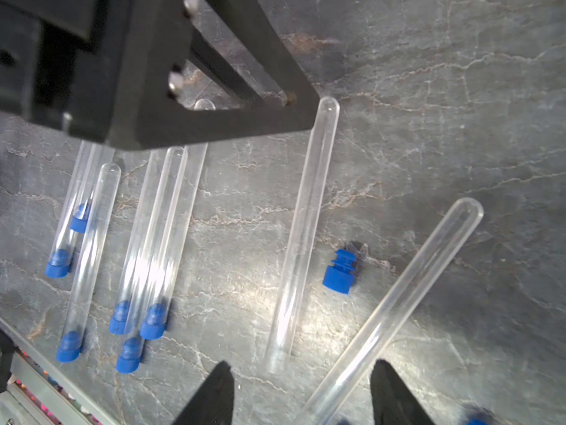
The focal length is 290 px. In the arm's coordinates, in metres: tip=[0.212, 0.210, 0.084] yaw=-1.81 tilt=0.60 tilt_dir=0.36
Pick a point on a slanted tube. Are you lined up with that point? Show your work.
Slanted tube: pixel (394, 318)
Spot straight below the gripper: (349, 315)
Offset right in the image ~ 0.024 m
Offset up in the image ~ 0.002 m
Image right, in the arm's axes = (cos(yaw), sin(yaw)) = (cos(-1.81), sin(-1.81)) = (-0.237, -0.972)
Image up, in the arm's axes = (-sin(yaw), cos(yaw)) = (0.972, -0.237)
Move = offset right * image right + offset up * image up = 0.024 * (-0.237, -0.972) + 0.002 * (0.972, -0.237) = (-0.004, -0.024) m
Goal = tip + move = (0.212, 0.210) + (-0.004, -0.024) = (0.208, 0.186) m
Distance to move = sqrt((-0.004)**2 + (-0.024)**2) = 0.024 m
Lined up (within 0.02 m)? 0.024 >= 0.02, so no
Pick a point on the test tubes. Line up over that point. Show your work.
Test tubes: pixel (305, 234)
Spot straight below the gripper: (349, 315)
Offset right in the image ~ -0.028 m
Offset up in the image ~ 0.043 m
Image right, in the arm's axes = (cos(yaw), sin(yaw)) = (cos(-1.81), sin(-1.81)) = (-0.237, -0.972)
Image up, in the arm's axes = (-sin(yaw), cos(yaw)) = (0.972, -0.237)
Move = offset right * image right + offset up * image up = -0.028 * (-0.237, -0.972) + 0.043 * (0.972, -0.237) = (0.048, 0.017) m
Goal = tip + move = (0.212, 0.210) + (0.048, 0.017) = (0.260, 0.227) m
Distance to move = sqrt(0.048**2 + 0.017**2) = 0.051 m
Already lined up (within 0.02 m)? 0.051 >= 0.02, so no
